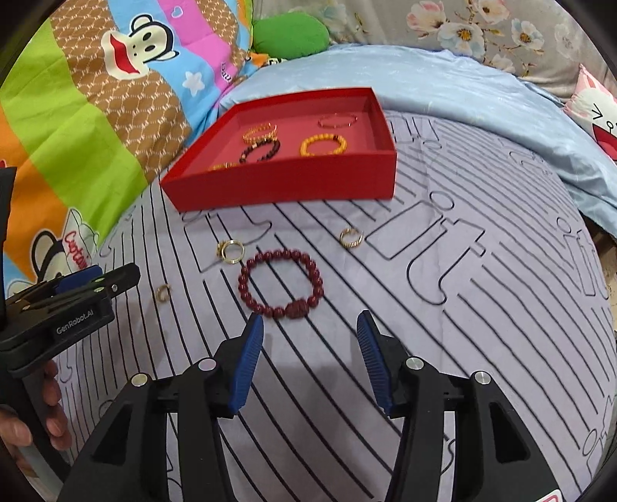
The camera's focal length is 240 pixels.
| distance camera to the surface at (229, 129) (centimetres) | 34.4 |
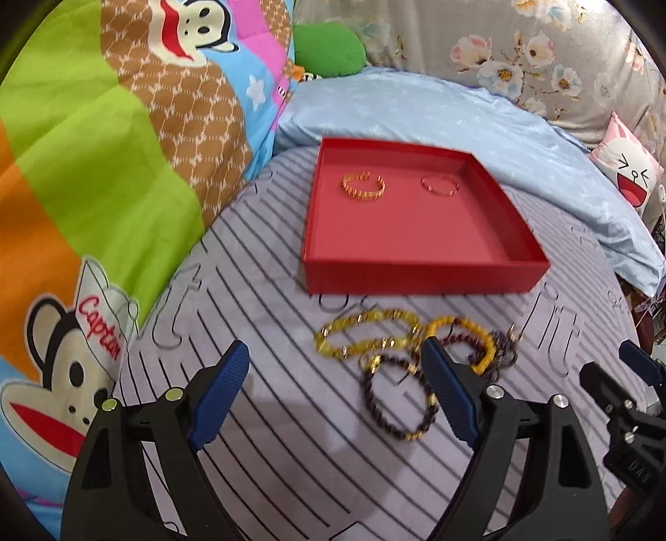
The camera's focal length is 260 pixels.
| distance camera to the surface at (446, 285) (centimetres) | 21.1 |
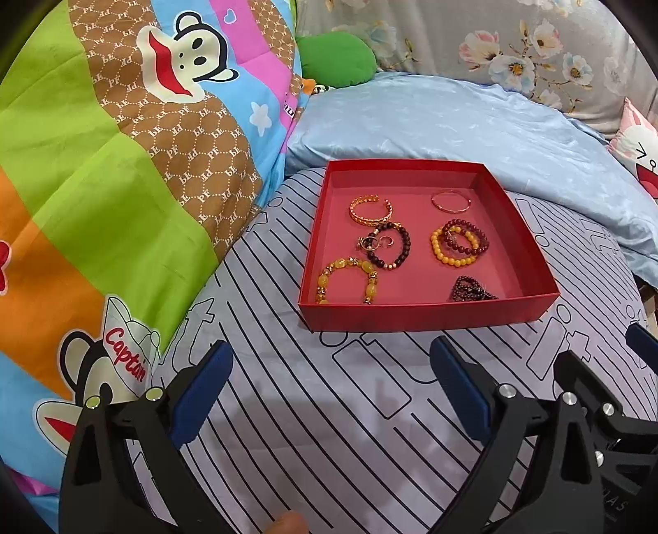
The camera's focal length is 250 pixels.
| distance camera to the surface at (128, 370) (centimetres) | 20.1 |
